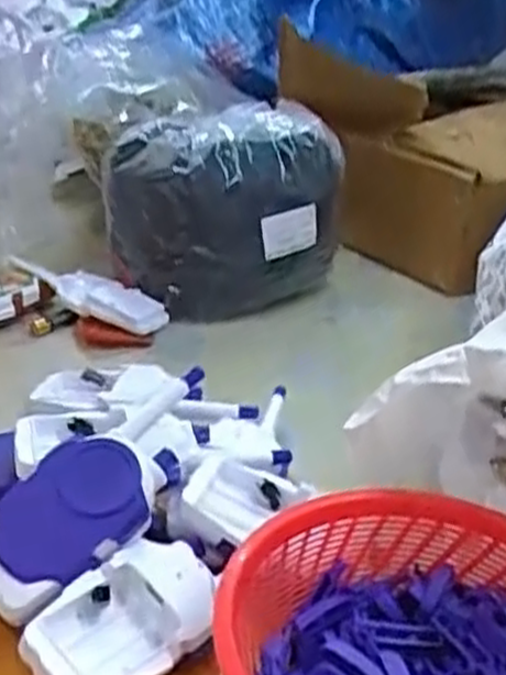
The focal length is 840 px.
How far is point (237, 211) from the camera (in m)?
0.759
